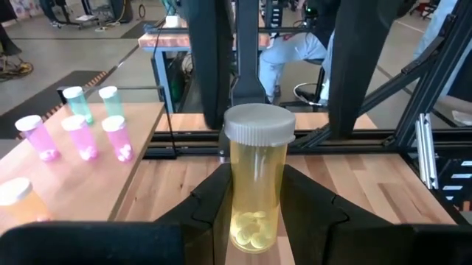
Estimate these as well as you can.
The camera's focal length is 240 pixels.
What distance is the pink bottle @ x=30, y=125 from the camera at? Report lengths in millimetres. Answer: Roughly 305 mm.
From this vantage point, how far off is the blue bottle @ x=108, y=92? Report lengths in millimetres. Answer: Maybe 371 mm.
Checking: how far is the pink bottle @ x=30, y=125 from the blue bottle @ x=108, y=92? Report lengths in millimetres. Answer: Estimated: 108 mm.
